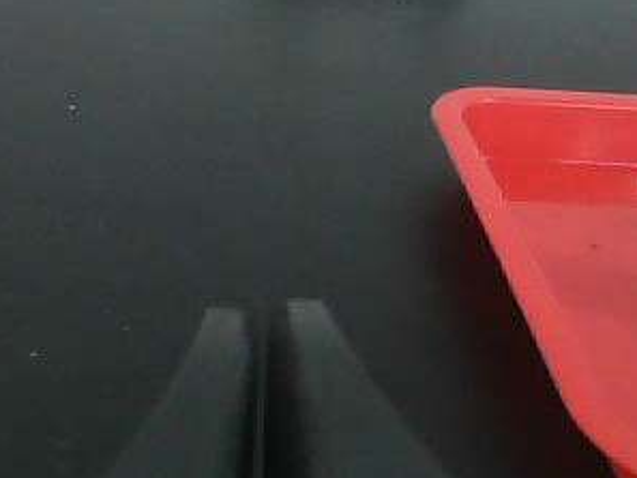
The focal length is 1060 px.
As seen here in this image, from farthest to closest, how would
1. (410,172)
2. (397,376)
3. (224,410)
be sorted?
(410,172) → (397,376) → (224,410)

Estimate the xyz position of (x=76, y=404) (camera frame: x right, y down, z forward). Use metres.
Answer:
(-0.079, 0.053, 0.350)

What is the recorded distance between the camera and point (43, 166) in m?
0.474

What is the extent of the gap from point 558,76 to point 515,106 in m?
0.131

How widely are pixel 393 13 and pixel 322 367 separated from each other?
0.613 m

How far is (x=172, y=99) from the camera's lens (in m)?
0.546

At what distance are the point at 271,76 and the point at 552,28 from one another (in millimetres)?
219

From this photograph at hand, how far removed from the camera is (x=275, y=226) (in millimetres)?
454

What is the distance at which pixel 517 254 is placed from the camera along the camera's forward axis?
0.395 metres

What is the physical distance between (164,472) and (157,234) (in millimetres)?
359

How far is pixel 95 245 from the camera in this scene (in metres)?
0.426

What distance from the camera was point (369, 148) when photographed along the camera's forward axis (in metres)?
0.522

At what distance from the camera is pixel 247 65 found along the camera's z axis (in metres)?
0.595

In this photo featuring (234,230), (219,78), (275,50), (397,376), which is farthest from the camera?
(275,50)

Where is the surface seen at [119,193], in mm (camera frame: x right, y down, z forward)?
(-87, -20, 462)

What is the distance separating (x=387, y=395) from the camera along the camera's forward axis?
371 millimetres

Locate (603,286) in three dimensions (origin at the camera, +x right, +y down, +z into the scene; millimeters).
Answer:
(114, 18, 440)

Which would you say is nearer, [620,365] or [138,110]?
[620,365]

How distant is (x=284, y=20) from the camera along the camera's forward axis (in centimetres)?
66.2

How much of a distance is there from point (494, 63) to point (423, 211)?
198mm

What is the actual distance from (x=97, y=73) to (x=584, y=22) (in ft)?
1.129

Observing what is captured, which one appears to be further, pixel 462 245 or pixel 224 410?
pixel 462 245

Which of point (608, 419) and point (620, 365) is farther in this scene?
point (620, 365)
